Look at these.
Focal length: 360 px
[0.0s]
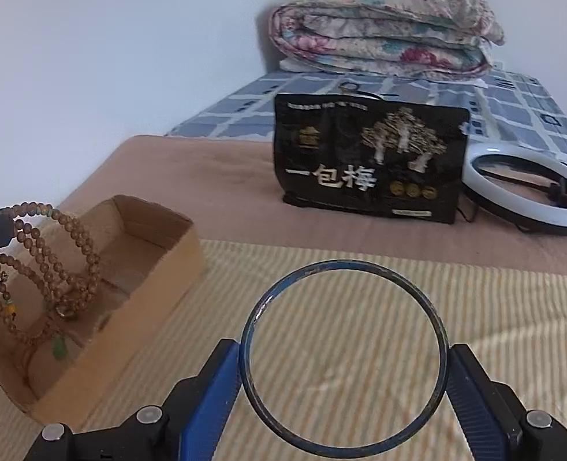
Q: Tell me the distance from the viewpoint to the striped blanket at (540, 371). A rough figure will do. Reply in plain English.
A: About 23 cm.
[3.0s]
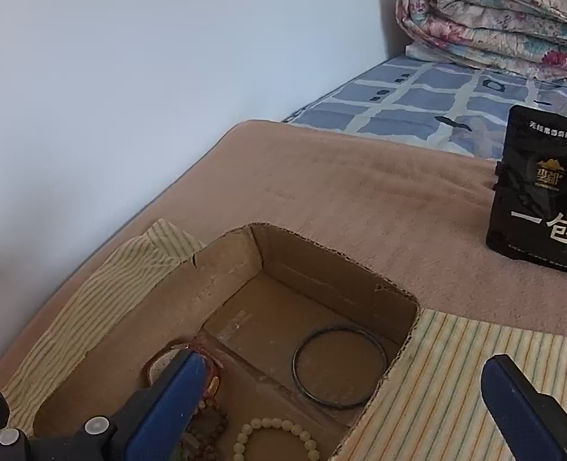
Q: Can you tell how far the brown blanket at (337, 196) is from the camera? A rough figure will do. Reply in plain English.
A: Its depth is about 42 cm.
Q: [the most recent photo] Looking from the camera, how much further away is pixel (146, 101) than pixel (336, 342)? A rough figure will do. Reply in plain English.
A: 19 cm more distance.
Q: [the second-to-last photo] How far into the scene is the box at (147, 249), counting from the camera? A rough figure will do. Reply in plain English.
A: 43 cm, roughly.
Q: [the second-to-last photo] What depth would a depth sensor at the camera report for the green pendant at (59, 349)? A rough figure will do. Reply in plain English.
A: Roughly 32 cm.
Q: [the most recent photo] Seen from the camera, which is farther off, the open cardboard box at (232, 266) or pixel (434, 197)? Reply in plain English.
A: Pixel (434, 197) is farther.
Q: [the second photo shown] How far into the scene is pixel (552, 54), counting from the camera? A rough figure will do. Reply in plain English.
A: Its depth is about 67 cm.
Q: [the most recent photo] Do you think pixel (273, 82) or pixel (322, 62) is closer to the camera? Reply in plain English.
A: Pixel (273, 82) is in front.
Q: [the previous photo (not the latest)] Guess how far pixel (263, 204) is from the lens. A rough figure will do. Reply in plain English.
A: Estimated at 49 cm.
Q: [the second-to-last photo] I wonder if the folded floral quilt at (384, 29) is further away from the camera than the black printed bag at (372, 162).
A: Yes
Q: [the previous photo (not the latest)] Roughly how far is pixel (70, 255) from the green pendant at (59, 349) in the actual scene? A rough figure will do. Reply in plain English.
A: About 12 cm.
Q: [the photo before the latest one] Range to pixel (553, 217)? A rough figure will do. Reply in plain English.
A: Its depth is about 35 cm.
